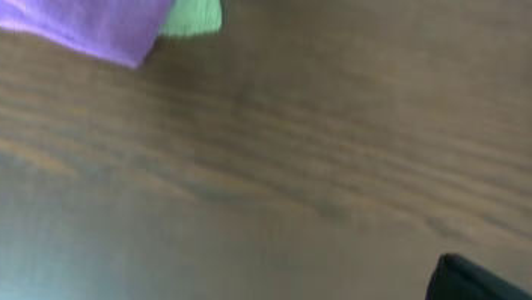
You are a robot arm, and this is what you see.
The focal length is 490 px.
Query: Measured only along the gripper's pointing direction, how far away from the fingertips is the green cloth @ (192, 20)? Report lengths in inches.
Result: 9.7
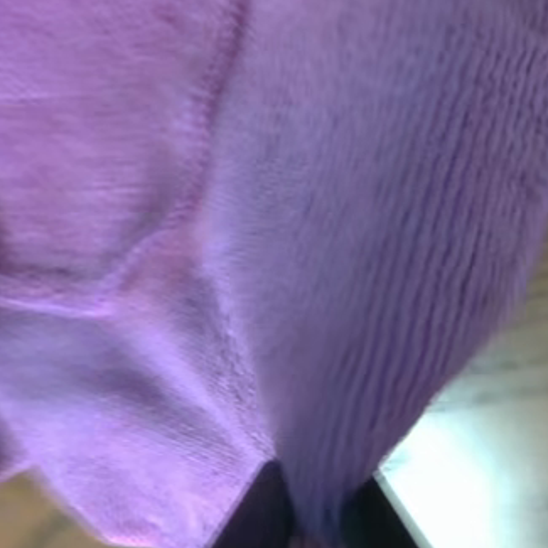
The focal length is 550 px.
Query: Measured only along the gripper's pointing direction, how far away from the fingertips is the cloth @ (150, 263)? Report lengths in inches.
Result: 2.6
